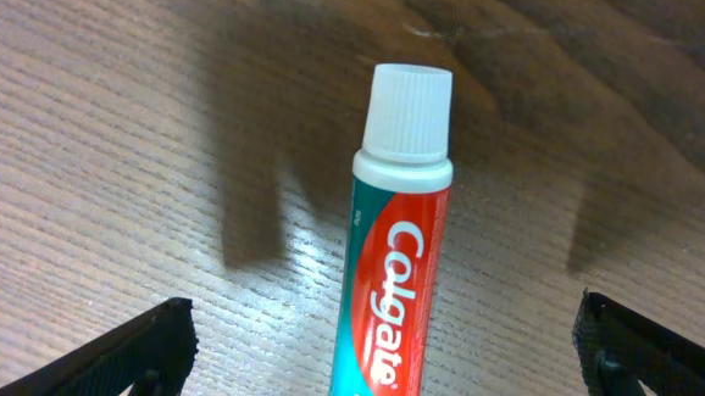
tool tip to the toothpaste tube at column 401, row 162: 41mm
